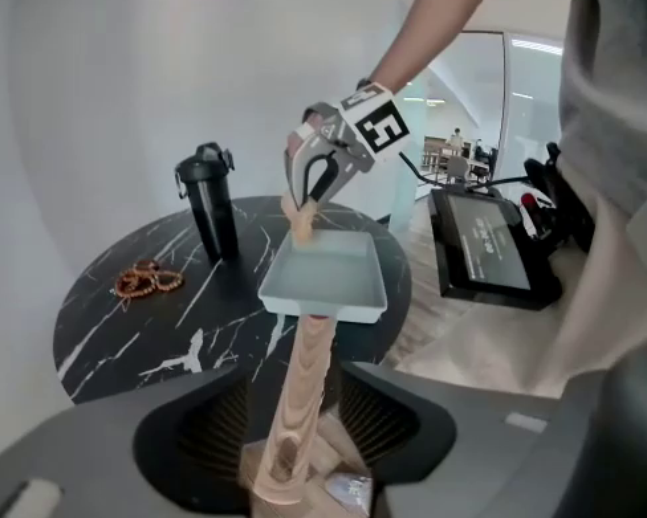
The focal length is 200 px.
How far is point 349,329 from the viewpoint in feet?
0.810

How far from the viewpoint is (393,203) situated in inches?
85.86

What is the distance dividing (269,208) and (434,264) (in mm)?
1570

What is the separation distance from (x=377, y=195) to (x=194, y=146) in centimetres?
159.7

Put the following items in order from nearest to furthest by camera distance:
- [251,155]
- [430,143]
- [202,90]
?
[202,90] → [251,155] → [430,143]

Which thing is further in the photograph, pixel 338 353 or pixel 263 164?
pixel 263 164

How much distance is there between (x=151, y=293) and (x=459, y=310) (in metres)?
1.619

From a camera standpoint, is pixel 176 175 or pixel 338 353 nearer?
pixel 338 353

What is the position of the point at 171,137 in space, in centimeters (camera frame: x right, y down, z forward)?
(-60.9, -52.0, 61.4)

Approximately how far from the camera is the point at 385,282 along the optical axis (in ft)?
1.072

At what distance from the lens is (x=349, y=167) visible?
0.285m

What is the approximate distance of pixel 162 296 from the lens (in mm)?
272

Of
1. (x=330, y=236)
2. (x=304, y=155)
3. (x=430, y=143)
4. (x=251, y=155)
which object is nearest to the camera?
(x=304, y=155)

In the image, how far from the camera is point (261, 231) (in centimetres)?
48.7

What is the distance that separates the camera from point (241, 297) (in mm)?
286

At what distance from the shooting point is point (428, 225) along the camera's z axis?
2.359 meters

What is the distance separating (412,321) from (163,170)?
1.540m

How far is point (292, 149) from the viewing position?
260mm

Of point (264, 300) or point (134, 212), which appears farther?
point (134, 212)

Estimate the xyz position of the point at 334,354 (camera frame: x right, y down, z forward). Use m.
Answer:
(0.015, 0.109, 0.216)

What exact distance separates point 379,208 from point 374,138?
6.231 feet

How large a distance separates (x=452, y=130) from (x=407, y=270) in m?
4.507

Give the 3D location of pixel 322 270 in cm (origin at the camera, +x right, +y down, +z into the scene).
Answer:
(-0.1, 2.1, 34.7)
